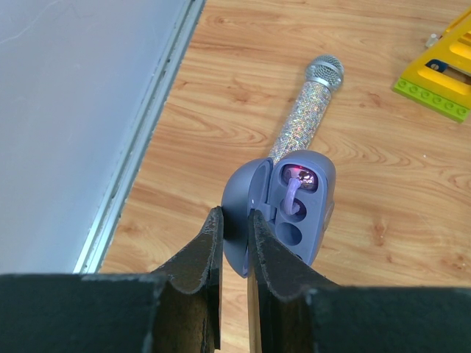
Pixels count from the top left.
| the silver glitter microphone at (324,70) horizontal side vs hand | right |
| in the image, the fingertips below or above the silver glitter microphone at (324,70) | below |
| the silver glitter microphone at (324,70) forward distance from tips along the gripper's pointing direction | 28.1 centimeters |
